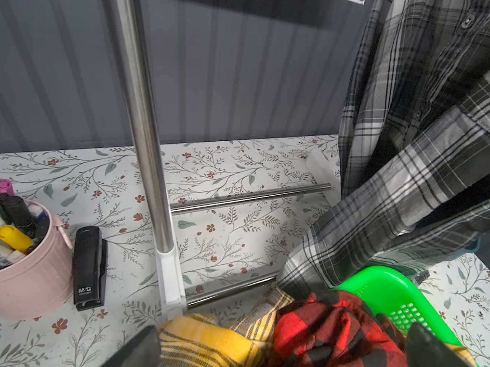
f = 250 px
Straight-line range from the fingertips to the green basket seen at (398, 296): 0.354m.
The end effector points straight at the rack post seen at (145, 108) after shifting 0.110m to the left and 0.056m up.
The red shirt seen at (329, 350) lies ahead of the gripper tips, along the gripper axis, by 0.089m.
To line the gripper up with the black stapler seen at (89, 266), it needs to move 0.257m to the left.
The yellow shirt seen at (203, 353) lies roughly 0.189m from the fingertips.
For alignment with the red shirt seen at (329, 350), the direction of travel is right.
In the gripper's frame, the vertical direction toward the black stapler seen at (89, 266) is down.
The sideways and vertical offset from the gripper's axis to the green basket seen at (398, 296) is 0.182m to the right and 0.216m down.
